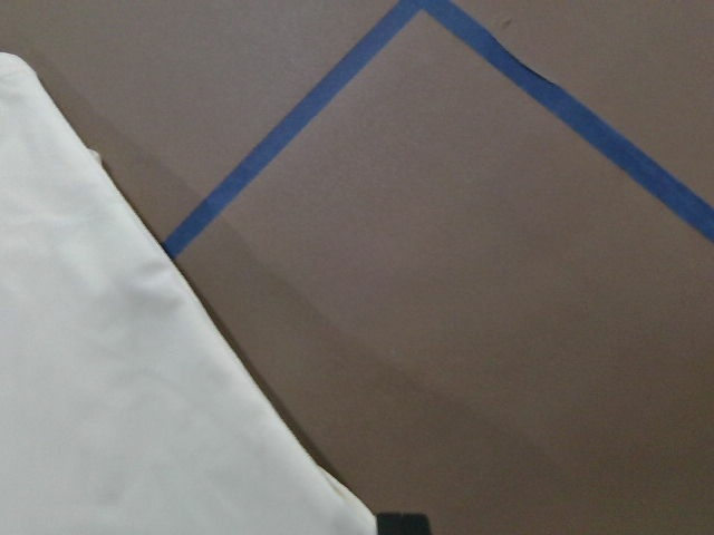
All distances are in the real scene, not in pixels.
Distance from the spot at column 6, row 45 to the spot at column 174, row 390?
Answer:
roughly 207 millimeters
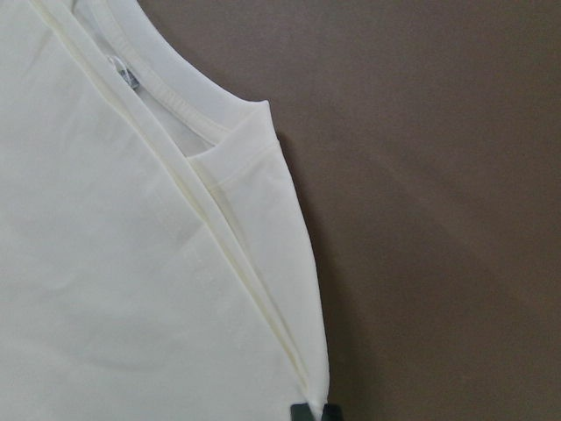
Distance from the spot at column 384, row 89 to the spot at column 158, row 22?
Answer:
roughly 138 millimeters
